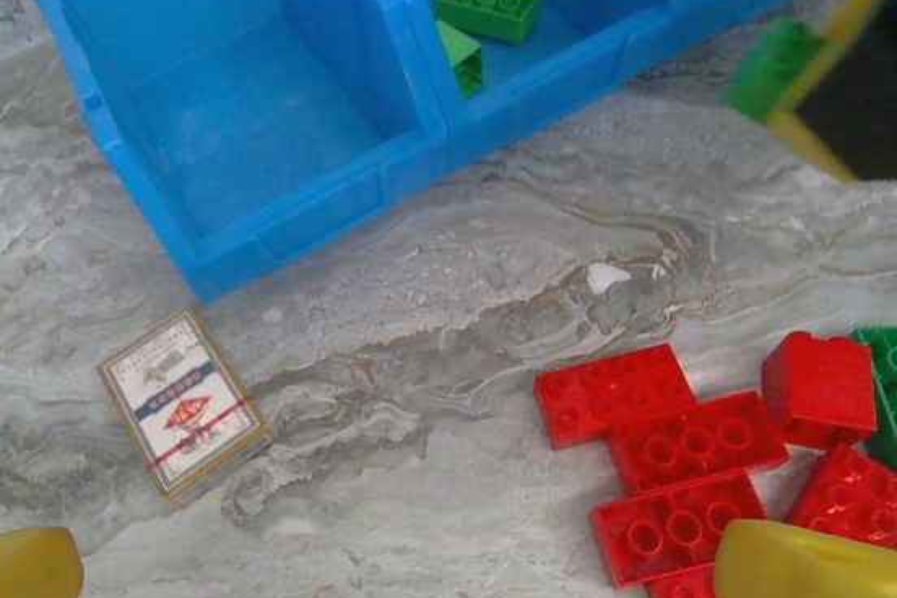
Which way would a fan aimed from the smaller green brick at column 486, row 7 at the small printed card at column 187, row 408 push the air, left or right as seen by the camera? Left
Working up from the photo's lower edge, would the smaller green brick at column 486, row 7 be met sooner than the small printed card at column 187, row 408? No
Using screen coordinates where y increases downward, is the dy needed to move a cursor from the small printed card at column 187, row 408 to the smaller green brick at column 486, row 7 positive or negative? Negative
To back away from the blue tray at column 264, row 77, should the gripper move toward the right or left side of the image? Right
